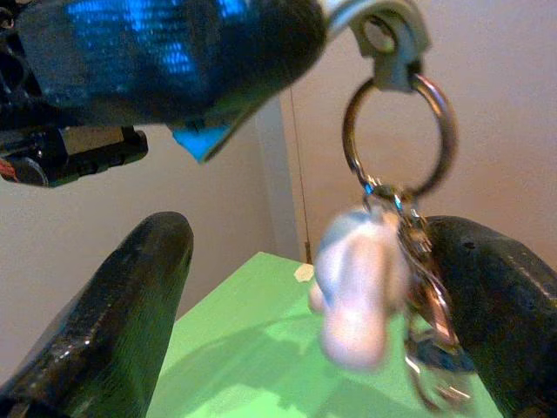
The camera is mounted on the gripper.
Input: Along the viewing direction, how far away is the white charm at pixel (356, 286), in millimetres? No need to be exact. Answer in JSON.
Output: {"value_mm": 89}
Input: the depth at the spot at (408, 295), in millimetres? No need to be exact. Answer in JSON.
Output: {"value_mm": 91}
